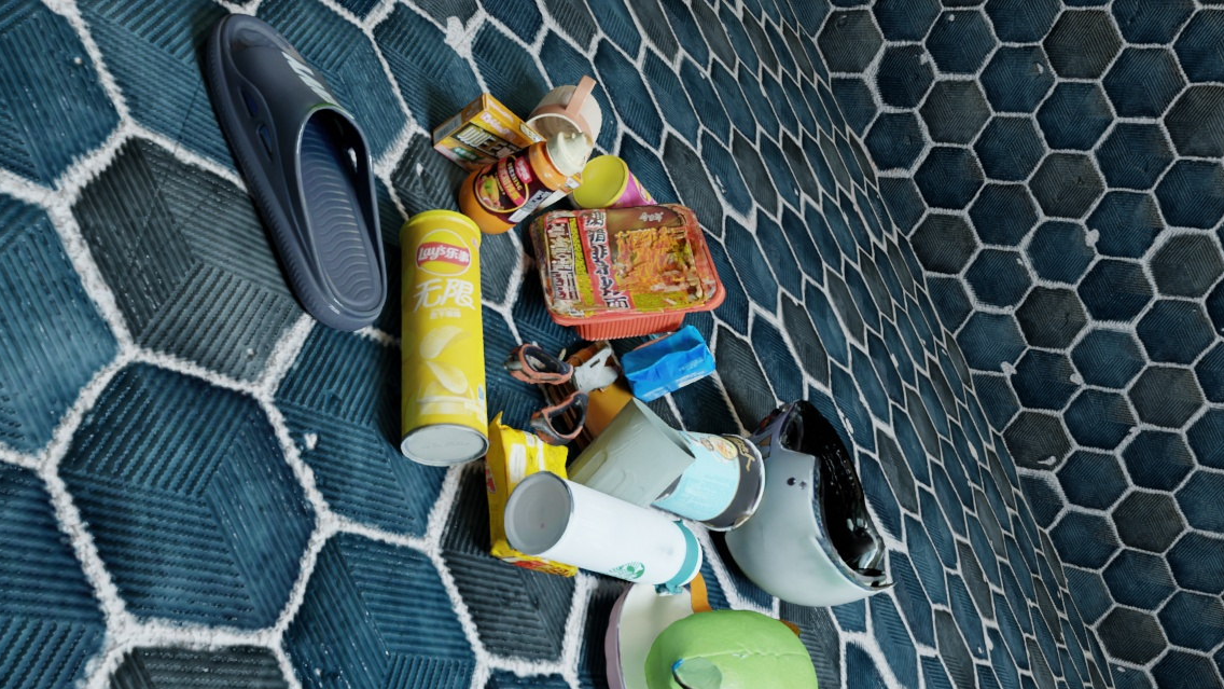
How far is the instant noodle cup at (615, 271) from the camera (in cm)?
105.7
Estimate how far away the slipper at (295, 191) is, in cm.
77.9
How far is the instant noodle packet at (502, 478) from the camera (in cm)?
86.0
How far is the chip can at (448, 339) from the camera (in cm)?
82.4
